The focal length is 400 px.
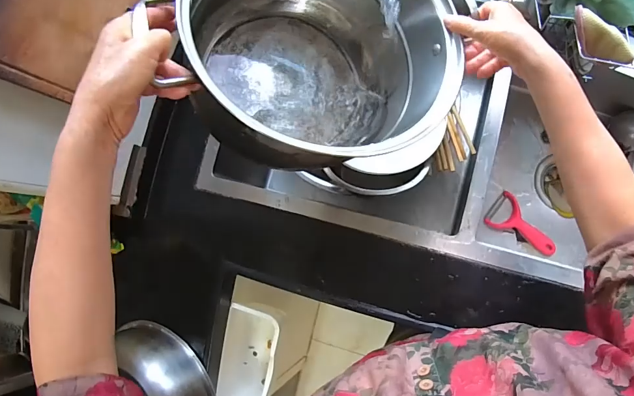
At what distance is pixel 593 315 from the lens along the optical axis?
0.284 metres

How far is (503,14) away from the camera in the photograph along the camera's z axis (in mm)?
364

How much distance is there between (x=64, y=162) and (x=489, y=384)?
35.3 cm

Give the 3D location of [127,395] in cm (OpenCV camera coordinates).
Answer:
(-15.7, 14.6, 26.3)

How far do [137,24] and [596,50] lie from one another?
1.635 ft

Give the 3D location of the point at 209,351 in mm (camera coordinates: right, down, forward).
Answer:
(-185, 244, 611)

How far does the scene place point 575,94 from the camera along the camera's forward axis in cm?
30.8

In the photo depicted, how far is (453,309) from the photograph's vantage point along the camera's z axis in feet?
1.660

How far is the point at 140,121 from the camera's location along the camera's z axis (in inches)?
24.52

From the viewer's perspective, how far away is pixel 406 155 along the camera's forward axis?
22.74 inches

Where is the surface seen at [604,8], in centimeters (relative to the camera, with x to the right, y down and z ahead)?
(35.4, -26.5, 38.1)

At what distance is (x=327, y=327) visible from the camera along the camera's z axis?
1.398m

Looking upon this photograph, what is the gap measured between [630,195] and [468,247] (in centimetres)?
25.2

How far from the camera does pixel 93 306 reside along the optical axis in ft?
0.839

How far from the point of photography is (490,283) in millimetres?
489
